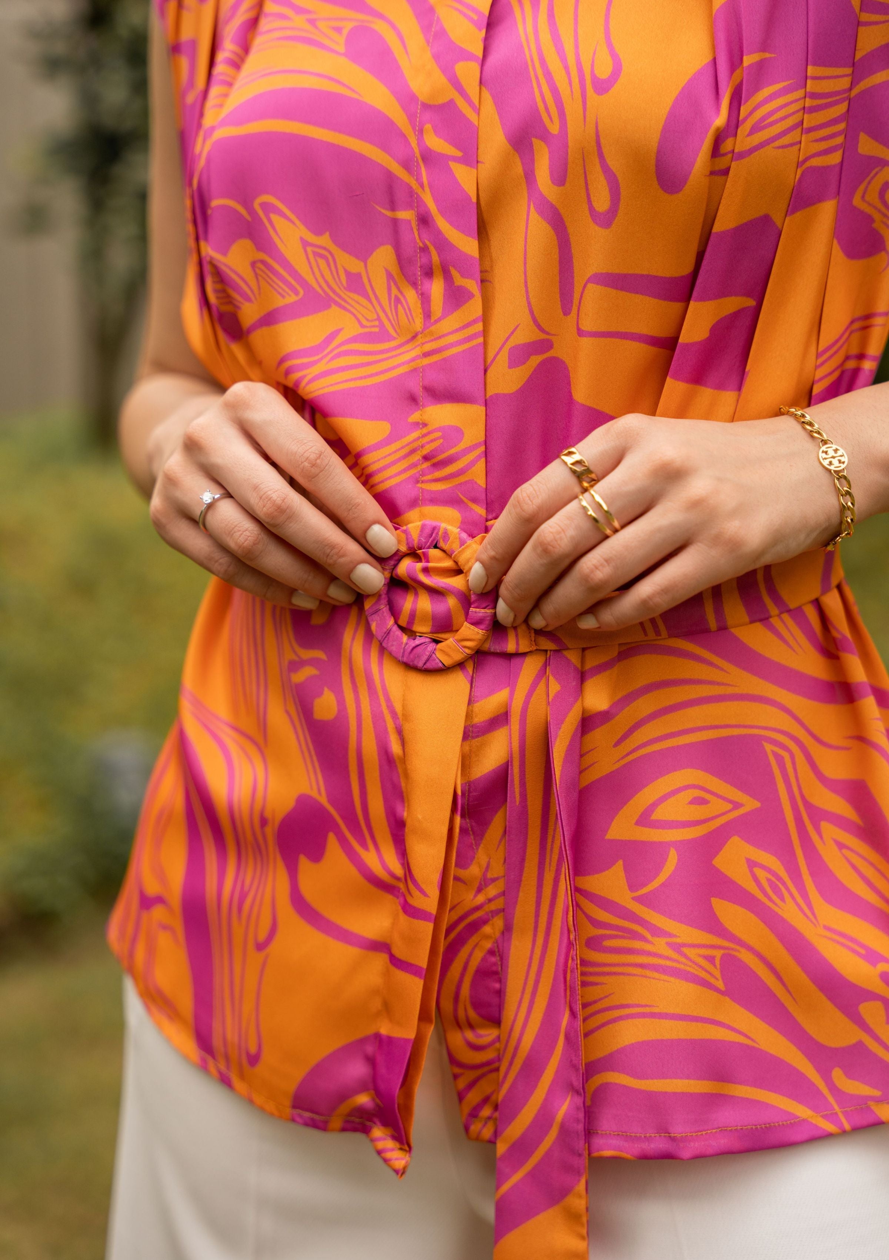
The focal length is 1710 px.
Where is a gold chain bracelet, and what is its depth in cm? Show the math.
Position in the image: (834, 469)
Edge pixels: (806, 411), (853, 533)
Size in the image = sqrt((853 - 806)**2 + (533 - 411)**2) = 131 px
Actual size ~ 5.8 cm
Depth = focal length * actual size / size in the image = 1710 * 5.8 / 131 = 75.7 cm
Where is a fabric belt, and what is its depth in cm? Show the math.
Position in the image: (467, 619)
Edge pixels: (365, 607), (841, 577)
Size in the image = sqrt((841 - 365)**2 + (607 - 577)**2) = 477 px
Actual size ~ 21.7 cm
Depth = focal length * actual size / size in the image = 1710 * 21.7 / 477 = 77.8 cm
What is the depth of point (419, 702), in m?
0.778
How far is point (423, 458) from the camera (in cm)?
78.6
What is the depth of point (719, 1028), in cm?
75.6
